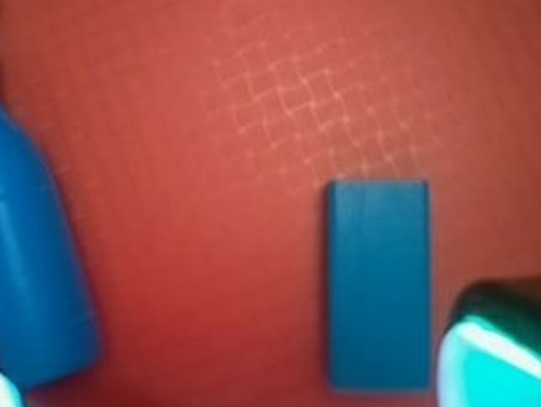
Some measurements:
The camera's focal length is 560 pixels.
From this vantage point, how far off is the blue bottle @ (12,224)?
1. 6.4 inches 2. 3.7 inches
1. 6.4 inches
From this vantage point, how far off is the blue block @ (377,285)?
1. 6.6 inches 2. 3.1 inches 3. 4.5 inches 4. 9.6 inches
1. 6.6 inches
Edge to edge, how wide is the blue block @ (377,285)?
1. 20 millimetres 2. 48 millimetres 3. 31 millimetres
3. 31 millimetres
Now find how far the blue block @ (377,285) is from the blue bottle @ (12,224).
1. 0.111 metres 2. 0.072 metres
1. 0.111 metres
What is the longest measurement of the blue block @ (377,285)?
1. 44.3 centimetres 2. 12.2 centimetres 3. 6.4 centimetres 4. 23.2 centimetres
3. 6.4 centimetres
